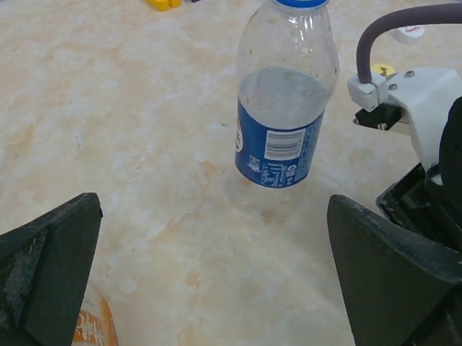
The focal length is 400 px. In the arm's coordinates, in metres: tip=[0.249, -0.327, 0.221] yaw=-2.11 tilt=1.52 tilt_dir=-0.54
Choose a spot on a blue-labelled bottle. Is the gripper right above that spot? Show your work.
Blue-labelled bottle: at (286, 58)
Going straight down, the gripper lands at: (221, 337)
Error right in the image ≈ 0.042 m
Error up in the image ≈ 0.102 m
Image right, in the arm's axes = (cos(yaw), sin(yaw)) = (cos(-2.11), sin(-2.11)) = (-0.513, -0.858)
Image up, in the arm's axes = (-sin(yaw), cos(yaw)) = (0.858, -0.513)
Move = error right * image right + error up * image up = 0.042 * (-0.513, -0.858) + 0.102 * (0.858, -0.513) = (0.066, -0.088) m
Target = tip + move = (0.249, -0.327) + (0.066, -0.088) = (0.315, -0.415) m
Distance to move = sqrt(0.066^2 + (-0.088)^2) = 0.110 m
Lined up (within 0.02 m)? 0.110 >= 0.02, so no
